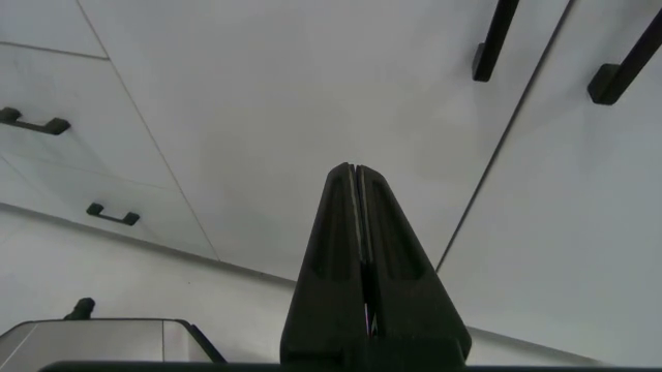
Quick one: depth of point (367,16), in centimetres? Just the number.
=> 27.3
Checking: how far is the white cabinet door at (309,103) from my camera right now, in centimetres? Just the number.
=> 35.4
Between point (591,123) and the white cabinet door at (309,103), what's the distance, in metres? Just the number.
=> 0.264
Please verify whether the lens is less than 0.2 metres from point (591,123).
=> no
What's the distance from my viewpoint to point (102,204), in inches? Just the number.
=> 25.2
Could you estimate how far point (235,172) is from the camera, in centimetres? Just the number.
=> 47.1
